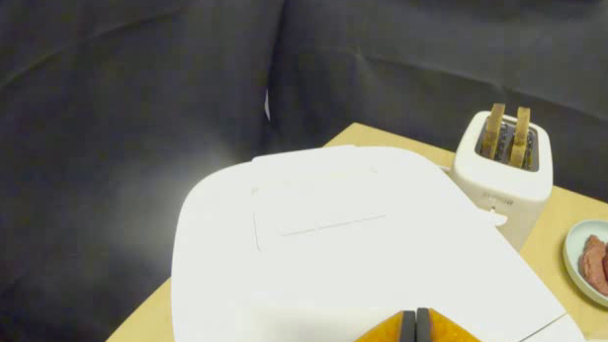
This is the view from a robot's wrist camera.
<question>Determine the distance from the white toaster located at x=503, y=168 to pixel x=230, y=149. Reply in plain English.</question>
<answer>Around 77.1 centimeters.</answer>
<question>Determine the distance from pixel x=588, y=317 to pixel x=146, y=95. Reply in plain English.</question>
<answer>Around 100.3 centimeters.</answer>
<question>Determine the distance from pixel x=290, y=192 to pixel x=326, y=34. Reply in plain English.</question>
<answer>Around 67.8 centimeters.</answer>
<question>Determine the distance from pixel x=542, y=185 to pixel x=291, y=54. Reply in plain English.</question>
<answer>Around 79.7 centimeters.</answer>
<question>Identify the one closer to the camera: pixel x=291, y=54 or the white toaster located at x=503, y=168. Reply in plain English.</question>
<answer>The white toaster located at x=503, y=168 is the nearer one.</answer>
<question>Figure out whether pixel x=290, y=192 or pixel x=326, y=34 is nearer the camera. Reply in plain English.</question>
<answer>Pixel x=290, y=192, by the look of it.</answer>
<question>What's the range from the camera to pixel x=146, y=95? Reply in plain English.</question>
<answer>68.4 centimeters or so.</answer>
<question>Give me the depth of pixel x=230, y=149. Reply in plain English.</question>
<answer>Around 94.3 centimeters.</answer>
